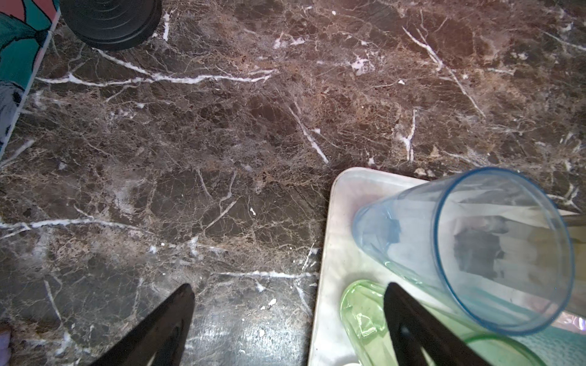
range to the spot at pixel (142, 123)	24.8cm
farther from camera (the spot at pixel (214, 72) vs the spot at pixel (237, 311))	The spot at pixel (214, 72)
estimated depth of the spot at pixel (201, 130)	25.3cm
